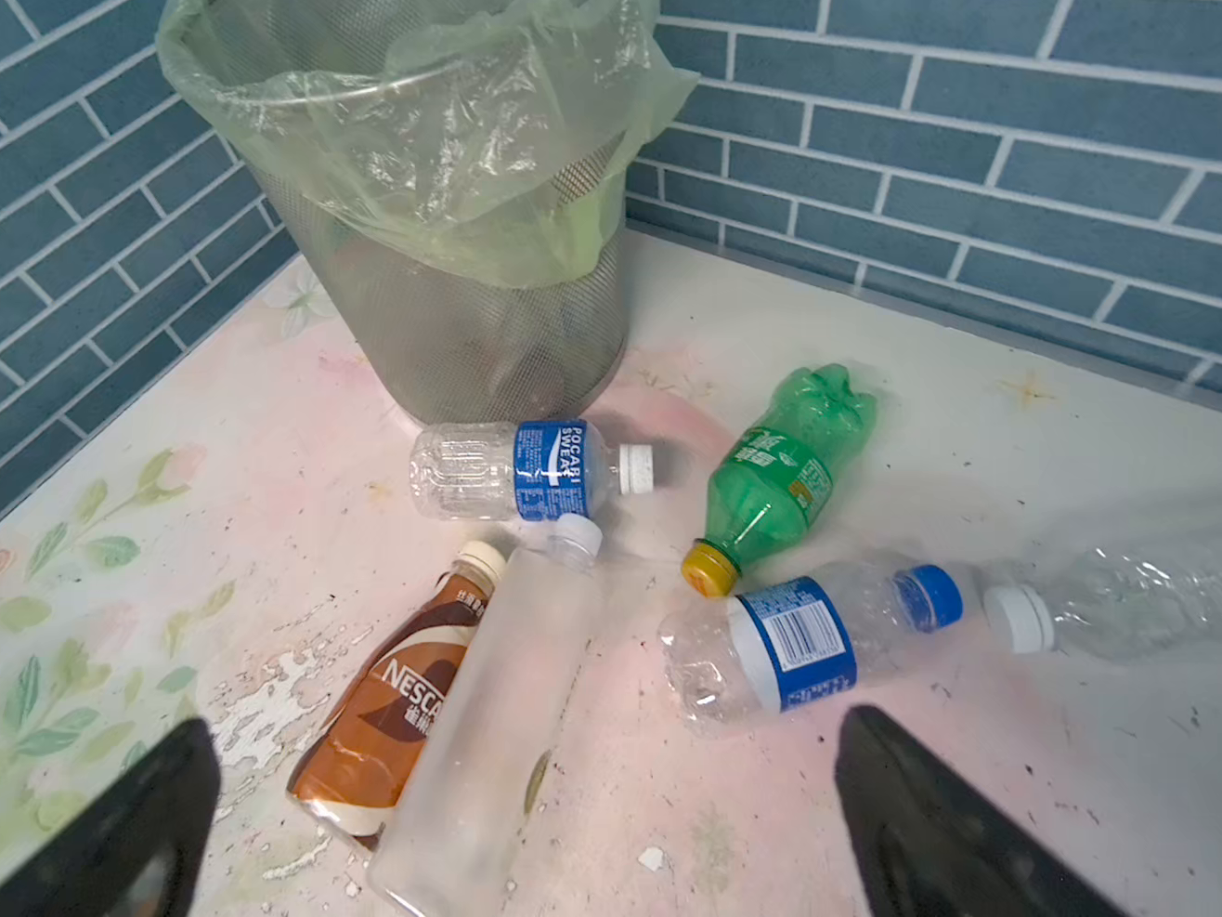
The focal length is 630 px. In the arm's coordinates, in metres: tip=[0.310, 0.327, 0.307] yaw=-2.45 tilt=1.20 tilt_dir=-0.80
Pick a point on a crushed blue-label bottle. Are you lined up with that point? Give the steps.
Crushed blue-label bottle: at (799, 649)
Where the gripper would land if lowered straight down: (632, 911)
Error right in the picture ≈ 0.099 m
Error up in the picture ≈ 0.092 m
Picture right, in the arm's axes = (cos(yaw), sin(yaw)) = (cos(-2.45), sin(-2.45)) = (-0.770, -0.638)
Picture up, in the arm's axes = (-sin(yaw), cos(yaw)) = (0.638, -0.770)
Move = error right · picture right + error up · picture up = 0.099 · (-0.770, -0.638) + 0.092 · (0.638, -0.770) = (-0.018, -0.134) m
New position = tip + move = (0.310, 0.327) + (-0.018, -0.134) = (0.292, 0.193) m
Distance to move = √((-0.018)² + (-0.134)²) = 0.135 m
Lined up (within 0.02 m)? 0.135 ≥ 0.02, so no
